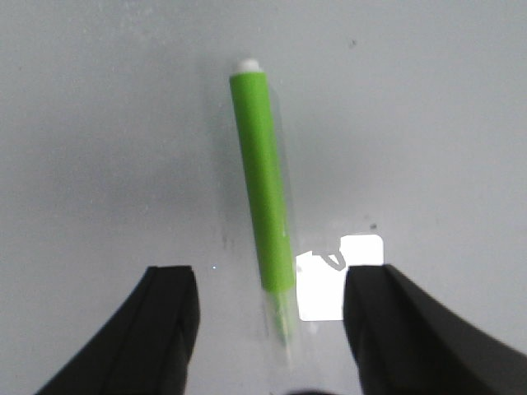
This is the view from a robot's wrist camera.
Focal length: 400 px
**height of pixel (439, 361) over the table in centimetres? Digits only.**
12.1

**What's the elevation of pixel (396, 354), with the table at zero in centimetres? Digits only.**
11.6

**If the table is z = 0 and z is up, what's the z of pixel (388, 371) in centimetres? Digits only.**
11.9

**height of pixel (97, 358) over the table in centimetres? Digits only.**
11.9

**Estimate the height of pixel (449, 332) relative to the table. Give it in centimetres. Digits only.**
11.7

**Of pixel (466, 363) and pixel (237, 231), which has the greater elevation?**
pixel (466, 363)

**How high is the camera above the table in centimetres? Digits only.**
19.1

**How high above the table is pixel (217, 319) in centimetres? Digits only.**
0.0

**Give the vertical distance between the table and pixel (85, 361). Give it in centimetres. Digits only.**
12.0

